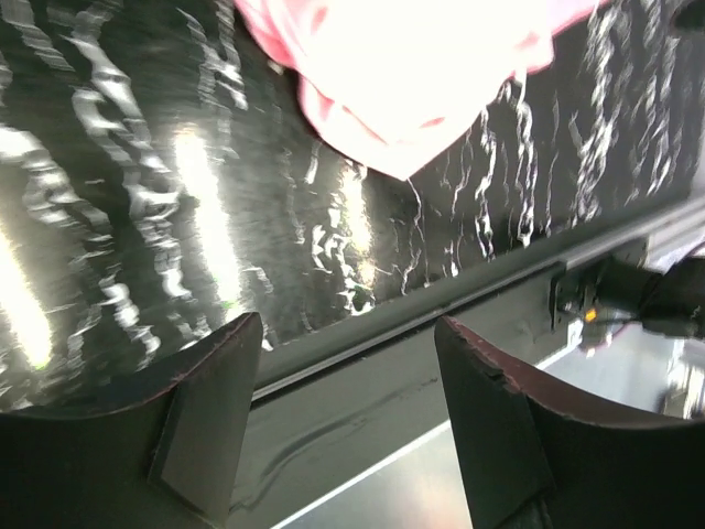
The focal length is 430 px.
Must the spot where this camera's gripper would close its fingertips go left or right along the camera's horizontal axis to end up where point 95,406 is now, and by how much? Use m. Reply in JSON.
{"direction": "left", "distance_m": 0.040}

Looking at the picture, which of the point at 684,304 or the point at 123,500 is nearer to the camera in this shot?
the point at 123,500

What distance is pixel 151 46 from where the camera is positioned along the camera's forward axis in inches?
9.46

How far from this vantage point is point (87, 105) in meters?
0.232

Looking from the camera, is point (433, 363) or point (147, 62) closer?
point (147, 62)

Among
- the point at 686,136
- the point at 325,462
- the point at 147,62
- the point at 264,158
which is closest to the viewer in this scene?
the point at 147,62

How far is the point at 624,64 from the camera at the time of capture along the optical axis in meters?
0.470

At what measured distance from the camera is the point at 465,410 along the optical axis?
4.54 inches

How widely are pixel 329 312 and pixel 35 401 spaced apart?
7.94 inches

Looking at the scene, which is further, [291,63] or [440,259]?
[440,259]

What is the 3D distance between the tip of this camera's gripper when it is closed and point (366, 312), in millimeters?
223

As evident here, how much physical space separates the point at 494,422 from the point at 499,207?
0.364 meters

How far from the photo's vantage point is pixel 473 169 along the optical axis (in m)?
0.393

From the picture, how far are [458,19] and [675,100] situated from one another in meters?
0.406

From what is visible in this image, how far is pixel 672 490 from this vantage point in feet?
0.149

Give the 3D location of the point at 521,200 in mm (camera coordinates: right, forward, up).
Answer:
(172, 439, 70)

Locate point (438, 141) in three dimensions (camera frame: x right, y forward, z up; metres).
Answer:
(0.067, 0.338, 0.100)

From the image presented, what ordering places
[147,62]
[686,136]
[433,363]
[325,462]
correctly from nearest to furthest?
[147,62], [325,462], [433,363], [686,136]

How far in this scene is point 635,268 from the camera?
0.508 meters

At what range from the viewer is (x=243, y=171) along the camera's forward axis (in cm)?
28.5

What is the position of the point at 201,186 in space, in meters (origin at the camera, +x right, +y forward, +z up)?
(-0.098, 0.274, 0.052)

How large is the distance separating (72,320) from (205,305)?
7.8cm

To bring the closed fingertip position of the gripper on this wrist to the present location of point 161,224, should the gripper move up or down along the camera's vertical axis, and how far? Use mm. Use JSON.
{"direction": "up", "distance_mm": 47}

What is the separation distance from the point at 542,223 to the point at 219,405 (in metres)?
0.442

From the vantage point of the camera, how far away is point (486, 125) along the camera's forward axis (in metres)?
0.387

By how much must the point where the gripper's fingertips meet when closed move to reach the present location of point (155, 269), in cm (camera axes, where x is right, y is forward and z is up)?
(-12.4, 12.3, 1.9)

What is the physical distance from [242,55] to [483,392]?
253 mm
